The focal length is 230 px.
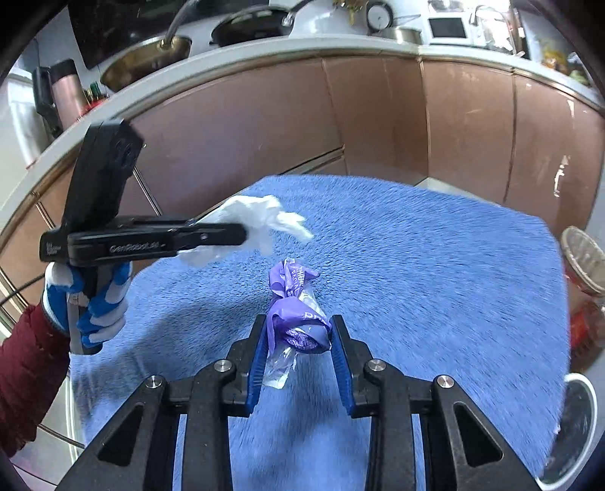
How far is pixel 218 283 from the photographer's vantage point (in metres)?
0.293

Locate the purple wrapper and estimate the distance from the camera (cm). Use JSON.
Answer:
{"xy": [298, 317], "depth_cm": 11.6}

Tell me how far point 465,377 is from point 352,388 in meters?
0.143

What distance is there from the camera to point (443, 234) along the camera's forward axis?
0.816 feet

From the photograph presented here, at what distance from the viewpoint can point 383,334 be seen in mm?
188

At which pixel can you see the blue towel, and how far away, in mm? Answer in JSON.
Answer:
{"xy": [435, 283], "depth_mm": 207}

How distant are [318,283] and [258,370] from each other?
0.555ft

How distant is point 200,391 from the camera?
62 mm

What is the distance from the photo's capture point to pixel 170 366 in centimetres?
21.3

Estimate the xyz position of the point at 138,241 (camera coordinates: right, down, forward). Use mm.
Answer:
(-100, -14, 120)

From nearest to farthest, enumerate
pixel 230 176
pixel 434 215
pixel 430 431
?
pixel 430 431 → pixel 434 215 → pixel 230 176

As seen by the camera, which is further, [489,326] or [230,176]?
[230,176]

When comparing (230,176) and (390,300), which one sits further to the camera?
(230,176)

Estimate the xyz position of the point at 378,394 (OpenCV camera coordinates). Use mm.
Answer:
(27, 44, 66)

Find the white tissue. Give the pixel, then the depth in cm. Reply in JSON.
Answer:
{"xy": [261, 223], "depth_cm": 19.6}

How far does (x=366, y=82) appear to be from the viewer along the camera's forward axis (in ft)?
1.940

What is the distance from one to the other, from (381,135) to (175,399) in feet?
3.087

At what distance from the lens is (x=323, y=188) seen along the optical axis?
1.303 feet

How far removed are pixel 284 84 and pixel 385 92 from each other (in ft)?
1.410

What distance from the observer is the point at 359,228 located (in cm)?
29.8
